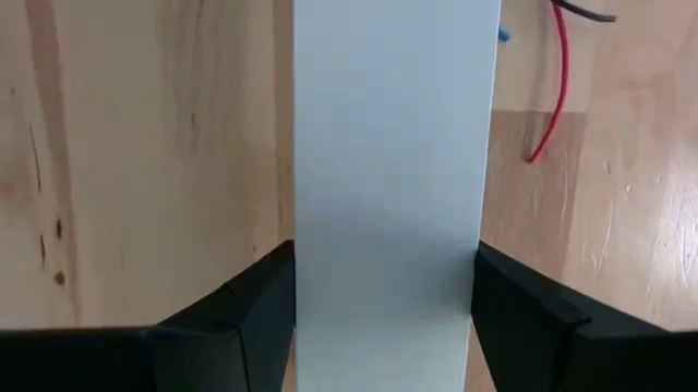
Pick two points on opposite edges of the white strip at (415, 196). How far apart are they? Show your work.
Actual size ≈ 4.5 cm
Opposite edges: (296, 196), (481, 196)
Apparent size = 481 - 296 = 185 px
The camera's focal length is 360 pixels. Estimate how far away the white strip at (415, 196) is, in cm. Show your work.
Distance = focal length · actual size / apparent size = 360 · 4.5 / 185 = 8.8 cm
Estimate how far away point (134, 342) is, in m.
0.034
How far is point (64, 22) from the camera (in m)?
0.127
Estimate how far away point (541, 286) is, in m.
0.074
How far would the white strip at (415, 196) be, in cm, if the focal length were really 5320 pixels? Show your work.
Distance = focal length · actual size / apparent size = 5320 · 4.5 / 185 = 129.4 cm
